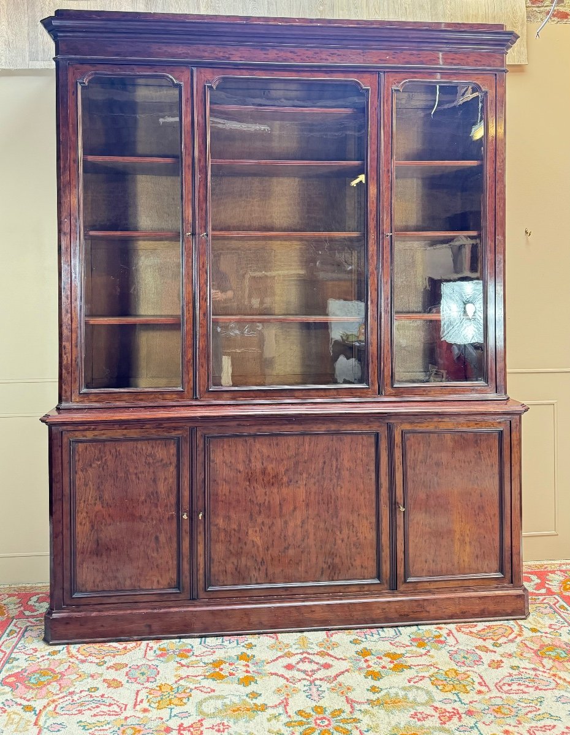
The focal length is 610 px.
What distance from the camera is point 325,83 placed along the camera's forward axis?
241 centimetres

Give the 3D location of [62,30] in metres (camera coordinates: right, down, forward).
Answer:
(-0.83, -1.25, 2.25)

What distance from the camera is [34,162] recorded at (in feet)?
9.11

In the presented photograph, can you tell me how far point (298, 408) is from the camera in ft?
7.85

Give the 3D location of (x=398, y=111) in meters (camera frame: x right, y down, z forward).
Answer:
(0.45, -1.03, 2.43)

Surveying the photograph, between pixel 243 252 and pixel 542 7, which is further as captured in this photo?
pixel 542 7

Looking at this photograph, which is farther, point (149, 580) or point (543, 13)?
point (543, 13)

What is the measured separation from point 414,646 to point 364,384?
1.00 metres

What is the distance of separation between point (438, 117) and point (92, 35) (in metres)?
1.38

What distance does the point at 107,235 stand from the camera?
93.5 inches

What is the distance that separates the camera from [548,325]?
3021mm

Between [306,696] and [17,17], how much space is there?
3.06 metres

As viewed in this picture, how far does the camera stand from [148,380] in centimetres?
239

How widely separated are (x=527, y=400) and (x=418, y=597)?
46.3 inches

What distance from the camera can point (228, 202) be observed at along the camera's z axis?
2467mm

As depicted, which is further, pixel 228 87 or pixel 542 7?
pixel 542 7

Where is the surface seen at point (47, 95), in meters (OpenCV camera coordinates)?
(-1.09, -1.25, 2.77)

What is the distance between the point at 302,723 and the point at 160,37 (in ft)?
7.96

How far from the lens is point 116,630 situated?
2.32 m

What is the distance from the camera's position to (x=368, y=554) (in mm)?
2434

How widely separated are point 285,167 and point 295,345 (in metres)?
0.73
